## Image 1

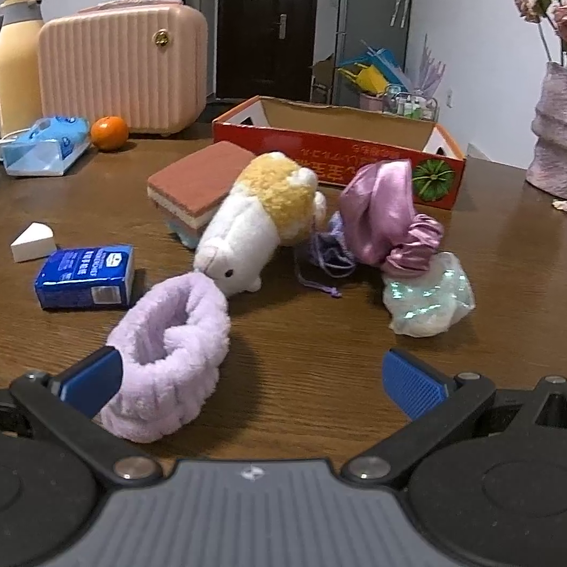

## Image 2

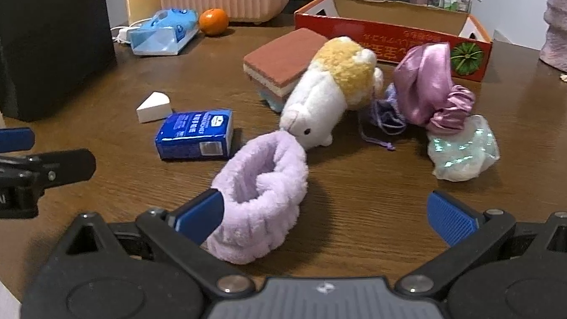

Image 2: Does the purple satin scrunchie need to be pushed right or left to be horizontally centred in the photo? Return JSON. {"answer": "left"}
